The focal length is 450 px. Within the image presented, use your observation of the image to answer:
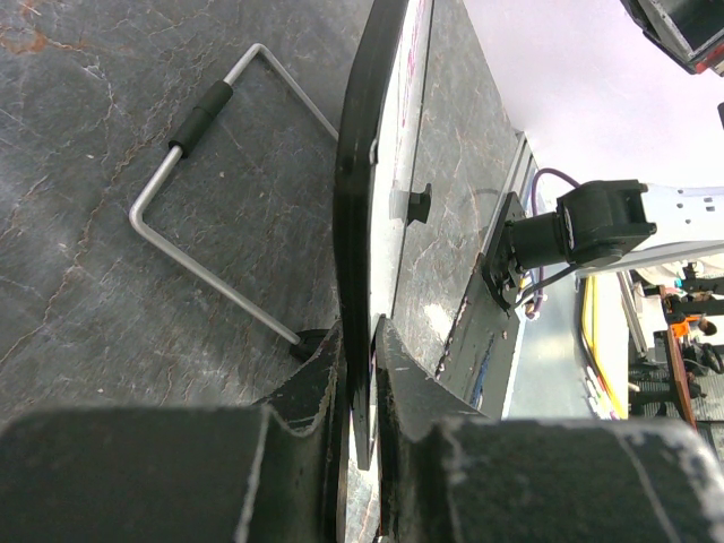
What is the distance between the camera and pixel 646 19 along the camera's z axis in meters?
0.227

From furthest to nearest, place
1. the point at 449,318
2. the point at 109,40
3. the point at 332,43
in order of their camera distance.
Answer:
the point at 449,318, the point at 332,43, the point at 109,40

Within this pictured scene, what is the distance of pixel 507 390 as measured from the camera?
18.49 inches

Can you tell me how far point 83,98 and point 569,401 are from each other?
68.5 cm

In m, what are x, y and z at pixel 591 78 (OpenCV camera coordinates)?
(0.337, -0.295, 0.667)

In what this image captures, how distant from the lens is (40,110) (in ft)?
0.539

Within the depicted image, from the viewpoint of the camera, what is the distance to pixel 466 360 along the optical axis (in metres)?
0.412

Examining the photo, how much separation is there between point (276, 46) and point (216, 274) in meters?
0.161

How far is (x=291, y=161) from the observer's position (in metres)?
0.271

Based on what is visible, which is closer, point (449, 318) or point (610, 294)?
point (449, 318)

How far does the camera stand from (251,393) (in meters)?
0.214

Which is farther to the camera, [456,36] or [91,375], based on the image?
[456,36]

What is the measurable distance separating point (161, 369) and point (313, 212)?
0.135 metres

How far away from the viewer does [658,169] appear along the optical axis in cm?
71.8

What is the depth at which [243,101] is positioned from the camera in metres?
0.249

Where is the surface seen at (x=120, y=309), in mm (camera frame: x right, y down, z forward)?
(-98, 14, 173)

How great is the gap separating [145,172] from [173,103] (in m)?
0.042

